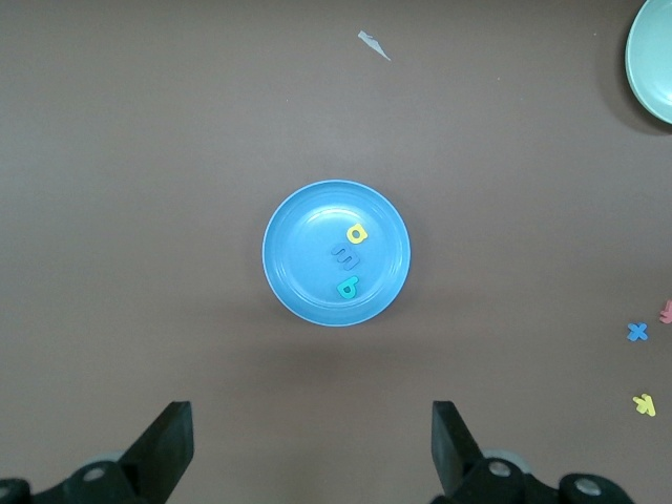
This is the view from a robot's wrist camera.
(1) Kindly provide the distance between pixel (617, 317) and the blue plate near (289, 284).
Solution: The real-world distance between pixel (617, 317) and the blue plate near (289, 284) is approximately 0.471 metres.
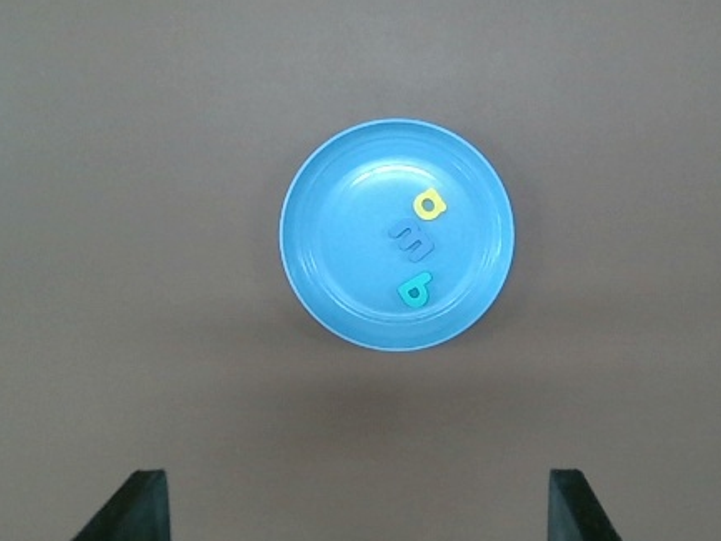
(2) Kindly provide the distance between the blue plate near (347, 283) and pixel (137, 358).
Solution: The real-world distance between the blue plate near (347, 283) and pixel (137, 358) is approximately 0.204 metres.
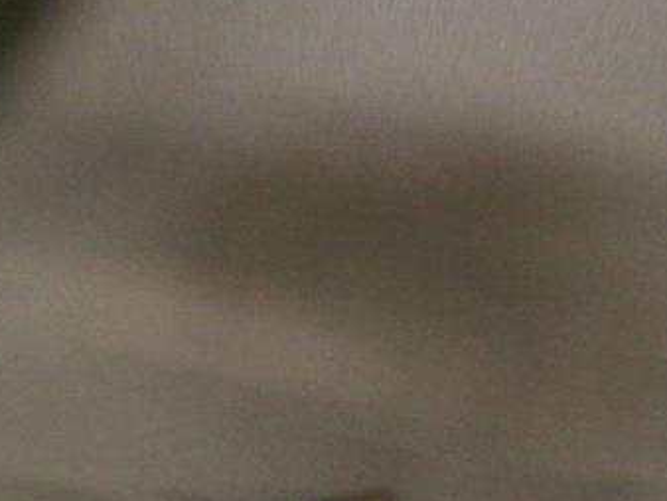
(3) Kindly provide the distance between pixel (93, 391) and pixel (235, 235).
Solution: The real-world distance between pixel (93, 391) and pixel (235, 235) is approximately 0.050 metres.
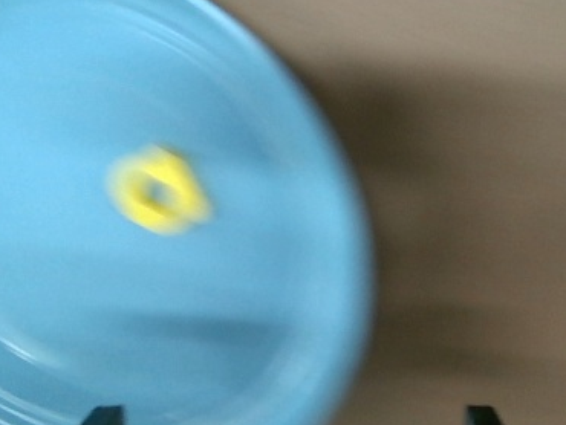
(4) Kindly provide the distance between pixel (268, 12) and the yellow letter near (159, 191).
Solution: The real-world distance between pixel (268, 12) and the yellow letter near (159, 191) is approximately 0.067 metres.
